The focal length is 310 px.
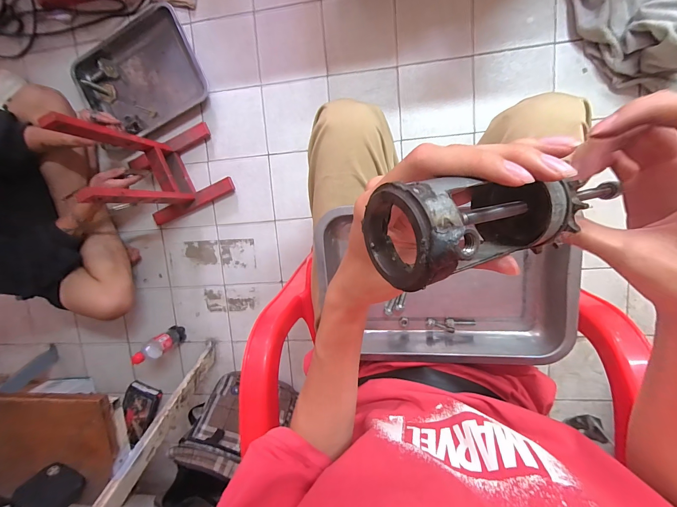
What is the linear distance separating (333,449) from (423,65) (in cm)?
98.2

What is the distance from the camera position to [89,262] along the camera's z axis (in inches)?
39.71

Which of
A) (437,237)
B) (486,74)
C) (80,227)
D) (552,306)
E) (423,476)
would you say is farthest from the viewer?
(80,227)

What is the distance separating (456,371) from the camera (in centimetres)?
41.0

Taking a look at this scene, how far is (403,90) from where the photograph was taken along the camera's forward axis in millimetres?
910

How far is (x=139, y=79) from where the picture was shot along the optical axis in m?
1.065

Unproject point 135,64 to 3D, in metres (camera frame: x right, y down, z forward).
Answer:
(-0.697, -0.646, 1.060)

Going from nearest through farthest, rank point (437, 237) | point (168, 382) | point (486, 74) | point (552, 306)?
1. point (437, 237)
2. point (552, 306)
3. point (486, 74)
4. point (168, 382)

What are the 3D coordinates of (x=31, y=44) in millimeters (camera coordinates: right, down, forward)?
(-1192, -812, 1201)

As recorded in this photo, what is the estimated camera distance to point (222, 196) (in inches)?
41.17

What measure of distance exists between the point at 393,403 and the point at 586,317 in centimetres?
28.8

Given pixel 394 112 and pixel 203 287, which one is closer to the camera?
pixel 394 112

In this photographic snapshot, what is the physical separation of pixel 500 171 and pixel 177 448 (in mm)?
977

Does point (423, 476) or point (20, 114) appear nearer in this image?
point (423, 476)

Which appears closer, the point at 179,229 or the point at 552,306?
the point at 552,306

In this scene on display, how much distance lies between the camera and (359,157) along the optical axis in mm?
419

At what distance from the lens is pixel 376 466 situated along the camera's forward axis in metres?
0.263

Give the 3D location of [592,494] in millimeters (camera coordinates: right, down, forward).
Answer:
(201, 190, 244)

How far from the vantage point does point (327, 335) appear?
25.8 centimetres

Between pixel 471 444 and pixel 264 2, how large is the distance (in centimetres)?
124.8

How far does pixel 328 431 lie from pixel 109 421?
728mm

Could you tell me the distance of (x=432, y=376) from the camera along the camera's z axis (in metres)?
0.433

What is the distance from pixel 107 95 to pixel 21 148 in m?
0.315
